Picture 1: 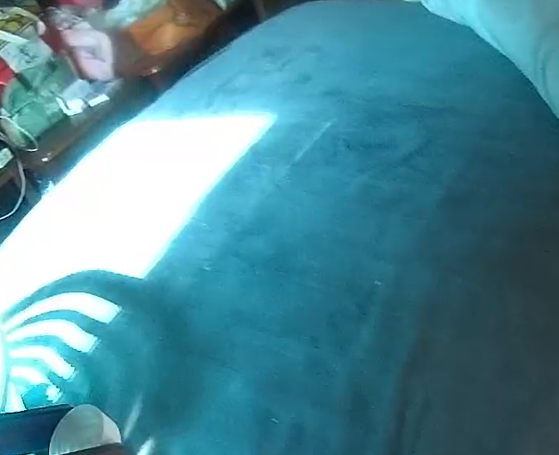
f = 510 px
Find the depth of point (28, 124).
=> 132.3 cm
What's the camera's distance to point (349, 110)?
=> 66.7 cm
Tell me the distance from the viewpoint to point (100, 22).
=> 143.4 cm
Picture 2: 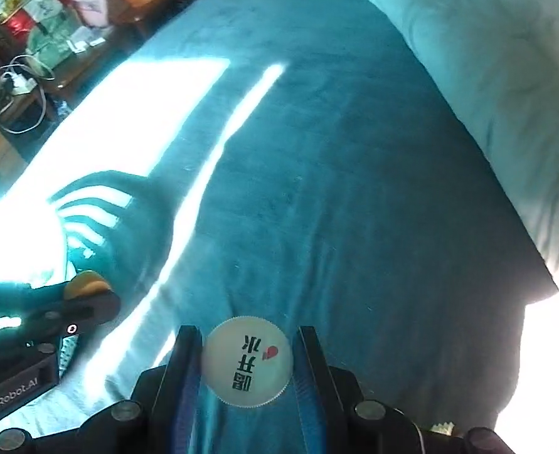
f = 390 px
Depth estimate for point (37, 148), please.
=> 120.8 cm
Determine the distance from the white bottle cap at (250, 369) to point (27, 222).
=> 51.6 cm
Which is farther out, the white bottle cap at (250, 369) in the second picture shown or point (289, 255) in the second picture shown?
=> point (289, 255) in the second picture shown
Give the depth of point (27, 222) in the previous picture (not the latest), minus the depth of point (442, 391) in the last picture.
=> 39.6 cm
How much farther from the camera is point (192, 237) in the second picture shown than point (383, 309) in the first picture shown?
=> 9.4 cm
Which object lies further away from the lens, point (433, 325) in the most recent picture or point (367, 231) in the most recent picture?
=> point (367, 231) in the most recent picture
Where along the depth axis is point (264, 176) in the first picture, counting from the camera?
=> 60.3 cm
